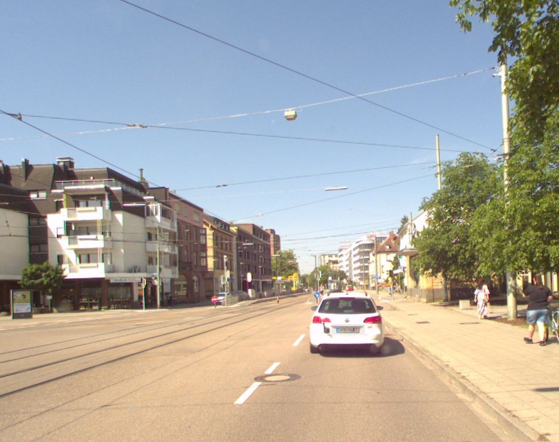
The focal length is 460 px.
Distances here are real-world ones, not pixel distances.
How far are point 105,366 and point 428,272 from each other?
92.3ft

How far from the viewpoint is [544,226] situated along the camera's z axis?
53.4 ft

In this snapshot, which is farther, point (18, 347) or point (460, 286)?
point (460, 286)

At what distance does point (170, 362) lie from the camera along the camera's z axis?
10719mm

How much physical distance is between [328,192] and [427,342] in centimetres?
2503

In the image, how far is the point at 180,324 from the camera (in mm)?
24129

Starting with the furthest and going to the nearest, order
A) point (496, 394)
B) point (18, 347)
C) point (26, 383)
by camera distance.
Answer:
point (18, 347) → point (26, 383) → point (496, 394)

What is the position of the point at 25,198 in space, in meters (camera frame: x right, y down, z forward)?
(-25.56, -1.92, 52.79)

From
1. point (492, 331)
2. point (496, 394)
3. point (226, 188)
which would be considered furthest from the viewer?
point (226, 188)

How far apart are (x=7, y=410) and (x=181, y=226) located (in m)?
61.5

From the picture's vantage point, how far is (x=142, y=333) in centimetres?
1962

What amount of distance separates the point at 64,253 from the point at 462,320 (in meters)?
43.6

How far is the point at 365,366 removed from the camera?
8.50m

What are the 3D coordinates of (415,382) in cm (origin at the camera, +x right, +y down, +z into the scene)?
(220, 256, 700)

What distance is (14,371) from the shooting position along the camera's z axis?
10897 millimetres

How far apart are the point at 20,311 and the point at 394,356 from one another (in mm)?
38442

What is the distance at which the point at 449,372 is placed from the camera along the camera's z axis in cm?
724

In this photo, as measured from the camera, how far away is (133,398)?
6.97m

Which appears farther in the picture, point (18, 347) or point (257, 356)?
point (18, 347)

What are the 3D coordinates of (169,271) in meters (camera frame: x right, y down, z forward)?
(-12.59, 6.08, 57.16)

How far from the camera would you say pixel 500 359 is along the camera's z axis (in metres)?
7.84

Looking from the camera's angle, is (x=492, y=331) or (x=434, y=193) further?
(x=434, y=193)

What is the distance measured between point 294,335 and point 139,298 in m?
43.3
